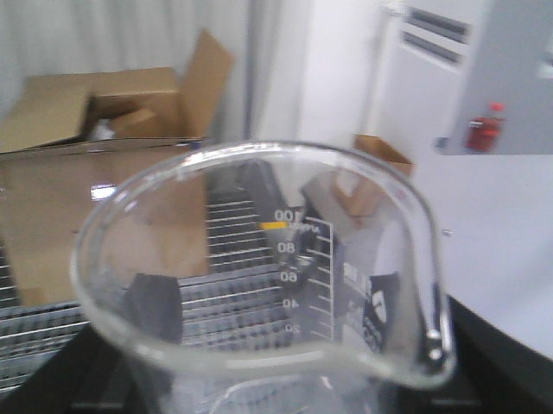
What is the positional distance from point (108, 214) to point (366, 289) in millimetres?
60

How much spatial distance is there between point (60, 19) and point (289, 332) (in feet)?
5.167

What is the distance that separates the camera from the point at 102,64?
1503 mm

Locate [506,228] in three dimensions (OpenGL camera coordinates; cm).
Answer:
(51.0, -7.9, -94.6)

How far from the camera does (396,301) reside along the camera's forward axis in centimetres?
8.8

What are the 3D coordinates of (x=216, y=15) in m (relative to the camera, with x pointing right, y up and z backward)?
(-0.194, 0.591, -1.426)

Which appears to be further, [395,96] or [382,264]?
[395,96]

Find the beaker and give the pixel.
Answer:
(260, 260)

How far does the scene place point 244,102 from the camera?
63.21 inches

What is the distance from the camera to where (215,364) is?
6.8 cm

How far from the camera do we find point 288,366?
0.228ft

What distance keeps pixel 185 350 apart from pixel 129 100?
1.408m

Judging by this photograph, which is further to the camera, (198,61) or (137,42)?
(137,42)

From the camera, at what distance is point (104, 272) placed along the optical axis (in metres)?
0.087

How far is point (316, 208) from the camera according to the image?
0.123m

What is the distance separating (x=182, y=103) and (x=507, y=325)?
1034 mm

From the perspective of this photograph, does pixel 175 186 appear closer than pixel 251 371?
No

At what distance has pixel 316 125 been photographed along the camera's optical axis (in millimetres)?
1634
